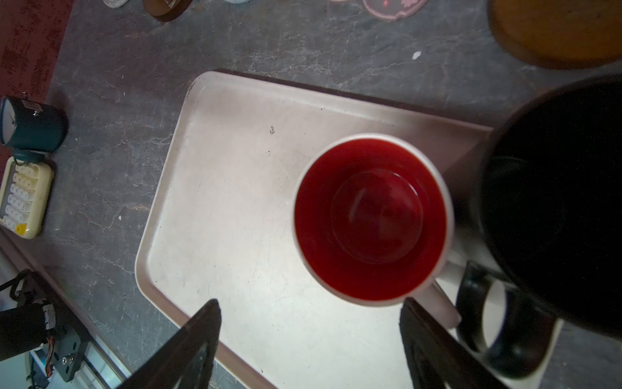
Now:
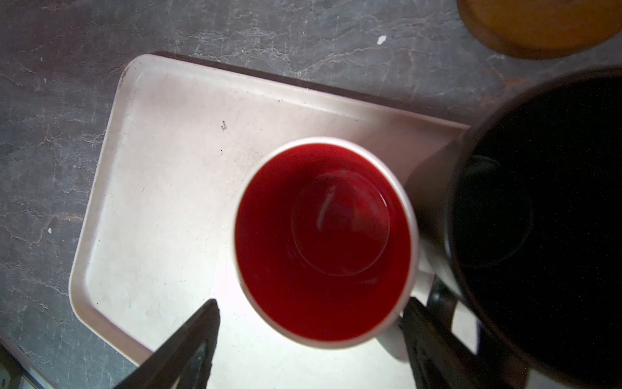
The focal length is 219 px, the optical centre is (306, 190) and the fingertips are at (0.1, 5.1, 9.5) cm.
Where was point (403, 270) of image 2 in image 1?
[435, 255]
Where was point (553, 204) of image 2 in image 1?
[583, 200]
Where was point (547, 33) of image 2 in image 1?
[578, 45]
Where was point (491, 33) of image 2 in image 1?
[521, 47]
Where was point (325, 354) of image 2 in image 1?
[358, 336]
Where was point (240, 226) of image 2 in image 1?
[298, 212]
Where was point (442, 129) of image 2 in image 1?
[472, 133]
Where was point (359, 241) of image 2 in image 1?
[393, 233]
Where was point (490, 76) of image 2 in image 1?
[522, 85]
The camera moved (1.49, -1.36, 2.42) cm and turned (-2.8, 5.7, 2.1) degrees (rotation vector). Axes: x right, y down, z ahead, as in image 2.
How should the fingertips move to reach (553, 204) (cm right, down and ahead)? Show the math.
In image 1: (583, 200)
Lens distortion: small
With the camera's turn undone = (583, 200) rotated by (2.8, -5.7, -2.1) degrees = (533, 180)
Parallax in y = 180 - 204 = -24 px
Pixels from centre = 180 - 190 = -10 px
Depth = (focal length × move down - pixels from centre × move ahead) / parallax = (219 × (-1.36) - (-10) × 2.42) / (-24) = (-297.84 - (-24.2)) / (-24) = -273.64 / (-24) = 11.4 cm
Right of the camera = (x - centre x) × depth / focal length = (553 - 306) × 11.4 / 219 = 12.9 cm
Down from the camera = (y - centre y) × depth / focal length = (204 - 190) × 11.4 / 219 = 0.7 cm
From the fingertips = (right, down, depth) - fingertips = (12.9, 0.7, 11.4) - (0.1, 5.1, 9.5) = (12.8, -4.4, 1.9) cm
Would the fingertips close on that exact spot? no
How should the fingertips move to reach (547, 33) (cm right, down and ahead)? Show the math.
In image 1: (578, 45)
Lens distortion: small
With the camera's turn undone = (578, 45) rotated by (2.8, -5.7, -2.1) degrees = (531, 37)
Parallax in x = 531 - 547 = -16 px
Pixels from centre = 531 - 306 = 225 px
Depth = (focal length × move right - pixels from centre × move ahead) / parallax = (219 × 1.49 - 225 × 2.42) / (-16) = (326.31 - 544.5) / (-16) = -218.19 / (-16) = 13.6 cm
Right of the camera ≈ 15.1 cm
Down from the camera ≈ -9.2 cm
From the fingertips = (right, down, depth) - fingertips = (15.1, -9.2, 13.6) - (0.1, 5.1, 9.5) = (15.0, -14.3, 4.1) cm
Would the fingertips close on that exact spot? no
